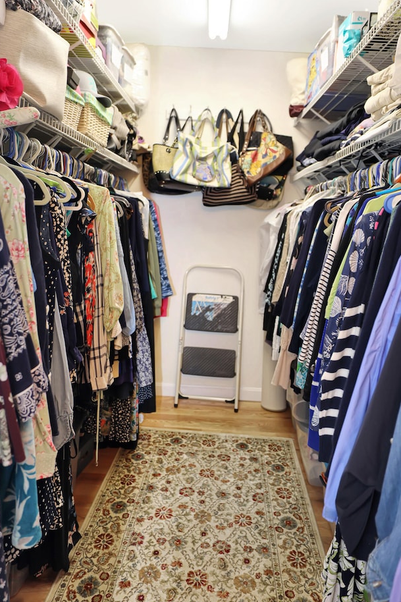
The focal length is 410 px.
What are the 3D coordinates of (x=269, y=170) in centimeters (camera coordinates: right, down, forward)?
(47, -88, 279)

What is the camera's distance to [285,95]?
3.01 meters

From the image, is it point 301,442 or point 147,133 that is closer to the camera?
point 301,442

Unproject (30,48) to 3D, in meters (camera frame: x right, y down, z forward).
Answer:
(-0.54, -0.80, 1.30)

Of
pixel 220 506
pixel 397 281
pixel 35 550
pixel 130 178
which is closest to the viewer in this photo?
pixel 397 281

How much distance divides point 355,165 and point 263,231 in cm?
101

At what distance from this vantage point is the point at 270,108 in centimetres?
302

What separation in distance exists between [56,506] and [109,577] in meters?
0.48

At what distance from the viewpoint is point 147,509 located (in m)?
1.97

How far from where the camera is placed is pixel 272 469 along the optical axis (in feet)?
7.74

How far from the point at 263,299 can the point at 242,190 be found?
832 millimetres

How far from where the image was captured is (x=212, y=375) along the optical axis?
3188 millimetres

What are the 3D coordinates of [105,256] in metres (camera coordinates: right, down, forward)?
(-0.40, -0.18, 1.70)

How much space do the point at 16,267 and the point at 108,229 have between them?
2.47 ft

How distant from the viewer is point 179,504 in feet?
6.64

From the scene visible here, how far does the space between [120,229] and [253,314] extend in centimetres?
157

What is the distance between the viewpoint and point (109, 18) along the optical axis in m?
2.62

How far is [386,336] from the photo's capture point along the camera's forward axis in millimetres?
914

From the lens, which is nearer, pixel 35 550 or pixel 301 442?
pixel 35 550

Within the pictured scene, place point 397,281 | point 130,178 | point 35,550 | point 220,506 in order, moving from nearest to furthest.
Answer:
point 397,281 < point 35,550 < point 220,506 < point 130,178

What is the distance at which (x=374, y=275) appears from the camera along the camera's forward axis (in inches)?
41.9

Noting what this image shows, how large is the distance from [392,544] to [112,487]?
65.8 inches

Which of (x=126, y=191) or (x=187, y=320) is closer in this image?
(x=126, y=191)
